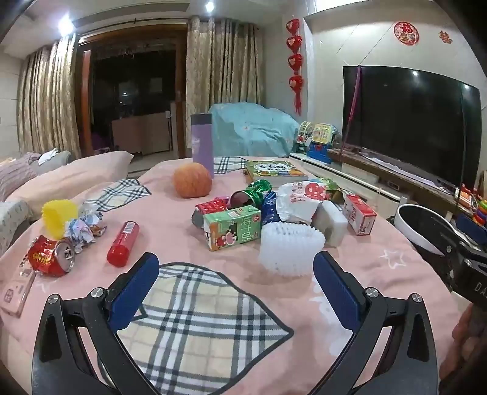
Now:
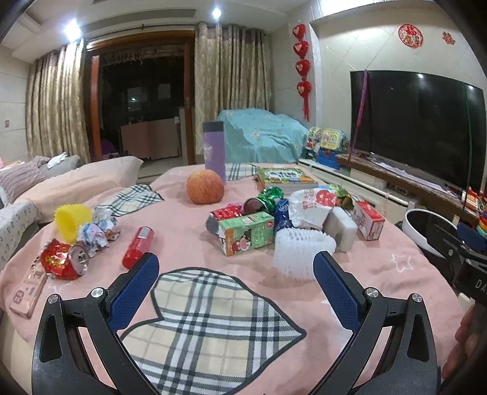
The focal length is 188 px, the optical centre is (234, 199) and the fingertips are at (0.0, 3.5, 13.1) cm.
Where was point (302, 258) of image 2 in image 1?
[290, 254]
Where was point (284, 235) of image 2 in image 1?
[270, 229]
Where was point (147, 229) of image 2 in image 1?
[132, 224]
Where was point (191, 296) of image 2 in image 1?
[175, 293]
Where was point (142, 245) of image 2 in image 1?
[126, 240]
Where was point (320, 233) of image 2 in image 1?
[309, 228]
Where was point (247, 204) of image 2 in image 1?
[234, 197]
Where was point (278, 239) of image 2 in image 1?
[264, 233]
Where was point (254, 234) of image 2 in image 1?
[240, 228]
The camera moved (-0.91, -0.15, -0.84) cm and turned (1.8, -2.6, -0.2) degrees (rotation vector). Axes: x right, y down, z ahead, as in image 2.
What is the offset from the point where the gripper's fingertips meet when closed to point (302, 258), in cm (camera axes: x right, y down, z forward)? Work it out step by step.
Same point in image 1: (290, 254)
Lens distortion: small
With the camera's turn undone = (290, 254) rotated by (-1.8, 2.6, 0.2) degrees = (300, 262)
Shift in y = 262 - 258 = 4 px, too small to triangulate
Depth by eye ≈ 20.7 cm
Right of the camera ≈ 8.2 cm
Down from the camera ≈ 7.1 cm
From the fingertips = (right, down, depth) - fingertips = (8.2, 7.1, 20.7) - (0.0, 3.5, 13.1) = (8.2, 3.6, 7.6) cm
Between the fingers? no
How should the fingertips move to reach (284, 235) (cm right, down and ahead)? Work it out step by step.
Same point in image 1: (270, 229)
Lens distortion: small
With the camera's turn undone = (270, 229) rotated by (-1.8, 2.6, 0.2) degrees = (279, 236)
Shift in x = 279 - 284 = -5 px, too small to triangulate
Depth by eye ≈ 22.3 cm
Right of the camera ≈ 6.1 cm
Down from the camera ≈ 4.4 cm
From the fingertips = (right, down, depth) - fingertips = (6.1, 4.4, 22.3) - (0.0, 3.5, 13.1) = (6.1, 0.9, 9.2) cm
Between the fingers? no
